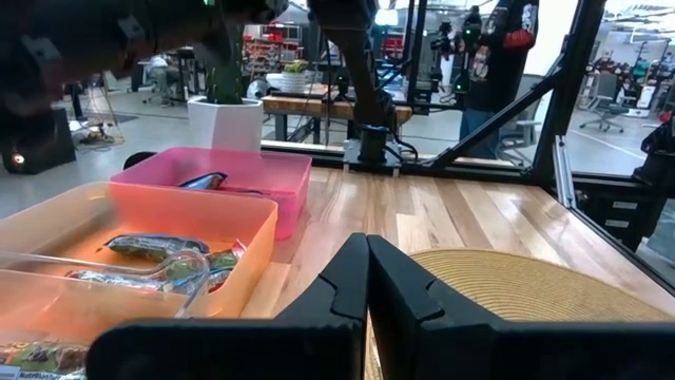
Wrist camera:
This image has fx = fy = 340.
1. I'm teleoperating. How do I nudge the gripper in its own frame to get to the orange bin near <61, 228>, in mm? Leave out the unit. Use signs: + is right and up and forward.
-340, -120, 263
